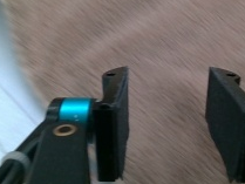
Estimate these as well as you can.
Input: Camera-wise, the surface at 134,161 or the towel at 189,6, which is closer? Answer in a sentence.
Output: Of the two, the surface at 134,161 and the towel at 189,6, the one nearest the camera is the surface at 134,161.
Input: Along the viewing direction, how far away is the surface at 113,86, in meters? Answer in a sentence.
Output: The camera is separated from the surface at 113,86 by 0.09m.
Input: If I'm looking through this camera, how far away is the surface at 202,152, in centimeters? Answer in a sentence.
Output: The surface at 202,152 has a depth from the camera of 13cm.
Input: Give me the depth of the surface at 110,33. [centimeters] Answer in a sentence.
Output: From the viewpoint of this photo, the surface at 110,33 is 18cm away.
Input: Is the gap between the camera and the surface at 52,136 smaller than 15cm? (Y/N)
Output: Y.
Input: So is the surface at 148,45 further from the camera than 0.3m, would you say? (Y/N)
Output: N.
